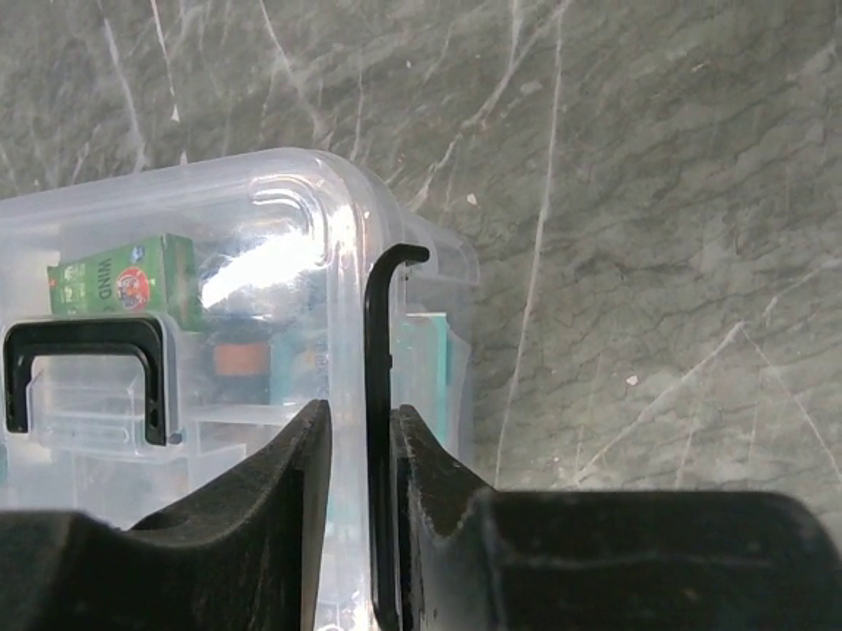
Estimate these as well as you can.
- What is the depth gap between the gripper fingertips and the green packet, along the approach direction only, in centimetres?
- around 5.3 centimetres
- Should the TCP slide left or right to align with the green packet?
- left
